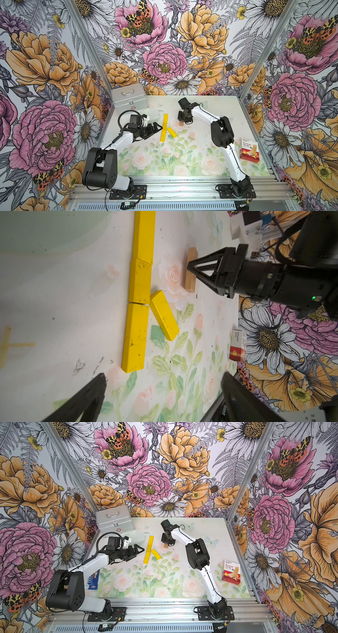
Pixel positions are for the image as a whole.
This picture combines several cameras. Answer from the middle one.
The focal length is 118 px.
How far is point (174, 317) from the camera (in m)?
0.243
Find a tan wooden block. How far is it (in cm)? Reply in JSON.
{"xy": [190, 282], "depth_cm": 26.3}
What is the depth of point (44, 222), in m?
0.108
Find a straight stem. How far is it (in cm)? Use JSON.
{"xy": [139, 281], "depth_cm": 17.0}
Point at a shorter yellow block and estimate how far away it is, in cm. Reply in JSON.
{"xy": [163, 315], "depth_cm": 20.6}
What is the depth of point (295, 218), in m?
0.544
